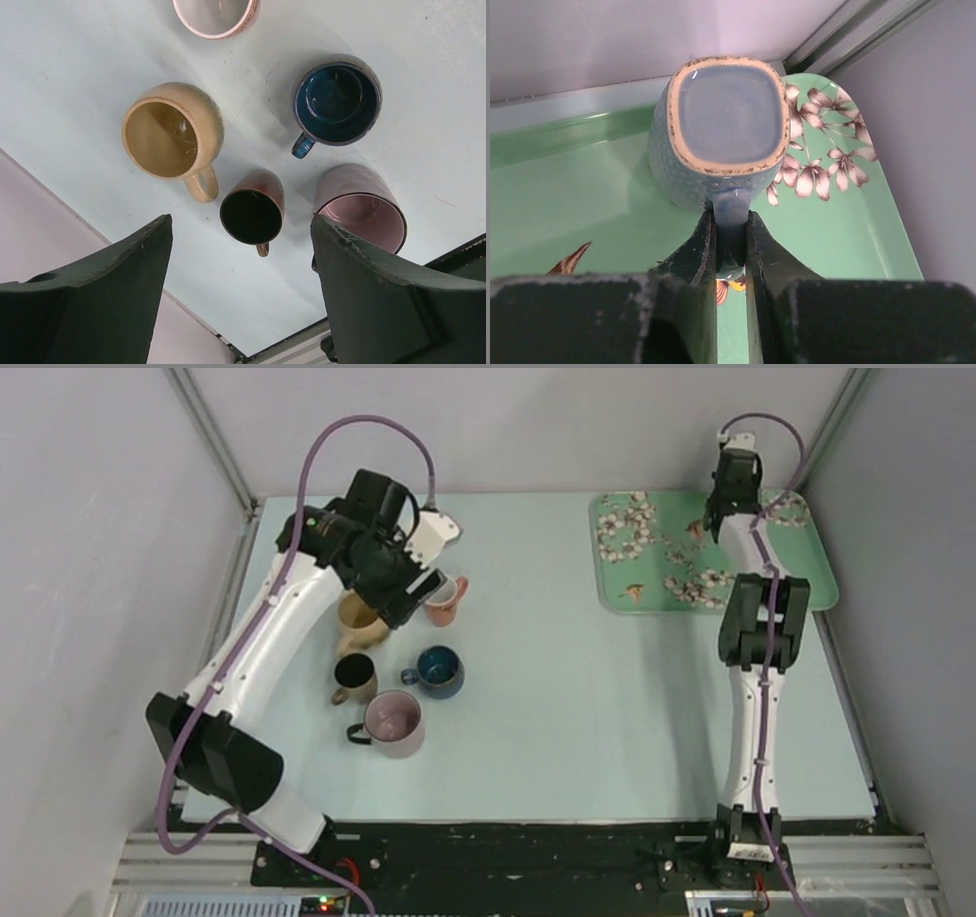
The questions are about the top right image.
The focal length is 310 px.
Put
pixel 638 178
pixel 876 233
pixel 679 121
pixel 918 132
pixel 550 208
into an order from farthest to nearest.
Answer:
pixel 876 233 → pixel 918 132 → pixel 638 178 → pixel 550 208 → pixel 679 121

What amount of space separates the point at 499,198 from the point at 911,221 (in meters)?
0.272

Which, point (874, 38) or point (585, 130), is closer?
point (585, 130)

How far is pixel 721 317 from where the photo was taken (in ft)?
0.606

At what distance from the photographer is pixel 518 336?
0.032m

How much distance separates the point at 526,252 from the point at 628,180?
0.061m

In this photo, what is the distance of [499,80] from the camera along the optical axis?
157 mm

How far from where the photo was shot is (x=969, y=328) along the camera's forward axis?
0.102 ft

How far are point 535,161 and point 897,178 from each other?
246mm

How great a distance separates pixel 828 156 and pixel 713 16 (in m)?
0.131

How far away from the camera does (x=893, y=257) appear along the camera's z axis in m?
0.241

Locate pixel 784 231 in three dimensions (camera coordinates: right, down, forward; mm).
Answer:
(35, 34, 213)

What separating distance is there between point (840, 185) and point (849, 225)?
1.22 inches

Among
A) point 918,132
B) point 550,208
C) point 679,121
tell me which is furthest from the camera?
point 918,132

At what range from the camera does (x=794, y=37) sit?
23.7cm

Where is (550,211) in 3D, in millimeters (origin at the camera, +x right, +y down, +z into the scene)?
(-94, 15, 160)

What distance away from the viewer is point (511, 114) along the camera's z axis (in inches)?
6.38

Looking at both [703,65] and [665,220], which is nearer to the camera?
[703,65]

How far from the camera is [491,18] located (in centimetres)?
12.3

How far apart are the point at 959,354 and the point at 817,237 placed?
0.198 m

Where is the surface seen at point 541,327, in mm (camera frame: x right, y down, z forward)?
(-20, 15, 32)

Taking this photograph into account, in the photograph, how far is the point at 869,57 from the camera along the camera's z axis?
233 mm
